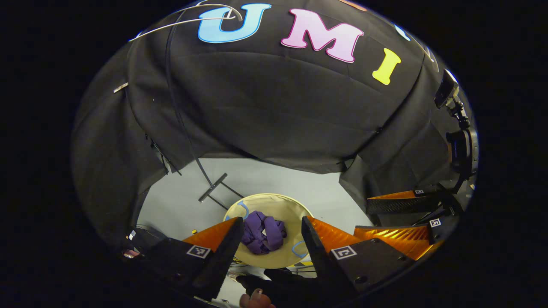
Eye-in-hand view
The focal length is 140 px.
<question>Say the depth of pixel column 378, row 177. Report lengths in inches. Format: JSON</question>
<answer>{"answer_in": 25.7}</answer>
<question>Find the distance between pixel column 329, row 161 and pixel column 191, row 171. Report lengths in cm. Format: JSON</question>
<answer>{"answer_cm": 105.5}</answer>
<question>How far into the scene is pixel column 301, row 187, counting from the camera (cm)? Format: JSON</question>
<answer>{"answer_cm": 85.0}</answer>
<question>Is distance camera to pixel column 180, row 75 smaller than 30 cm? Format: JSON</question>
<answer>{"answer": false}</answer>
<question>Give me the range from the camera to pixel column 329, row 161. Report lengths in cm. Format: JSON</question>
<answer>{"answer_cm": 90.7}</answer>
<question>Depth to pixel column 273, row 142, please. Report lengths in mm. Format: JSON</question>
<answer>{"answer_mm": 802}</answer>
